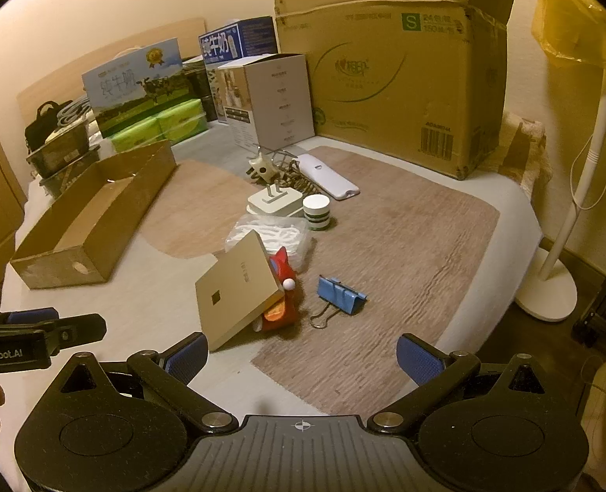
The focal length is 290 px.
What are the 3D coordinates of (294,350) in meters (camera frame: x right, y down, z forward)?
(-0.007, 0.086, 0.231)

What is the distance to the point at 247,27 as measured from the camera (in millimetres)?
489

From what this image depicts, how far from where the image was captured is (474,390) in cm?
7.2

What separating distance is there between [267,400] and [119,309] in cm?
21.0

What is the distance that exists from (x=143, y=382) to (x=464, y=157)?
18.00 inches

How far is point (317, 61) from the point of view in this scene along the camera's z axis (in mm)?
468

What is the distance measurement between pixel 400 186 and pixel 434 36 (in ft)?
0.760

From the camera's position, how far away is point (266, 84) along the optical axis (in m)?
0.463

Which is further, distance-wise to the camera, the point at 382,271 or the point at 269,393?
the point at 382,271

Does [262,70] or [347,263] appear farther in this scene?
[262,70]

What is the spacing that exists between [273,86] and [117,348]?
47.7cm

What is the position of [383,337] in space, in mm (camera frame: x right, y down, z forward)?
(67, 75, 228)

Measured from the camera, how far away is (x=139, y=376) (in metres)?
0.068

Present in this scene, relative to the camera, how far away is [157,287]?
30.6 centimetres

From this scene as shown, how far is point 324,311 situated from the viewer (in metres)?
0.258

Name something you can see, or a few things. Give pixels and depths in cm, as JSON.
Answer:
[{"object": "white flat box", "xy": [238, 286], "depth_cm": 25.0}]

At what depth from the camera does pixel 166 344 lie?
0.247 m

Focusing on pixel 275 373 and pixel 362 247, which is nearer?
pixel 275 373
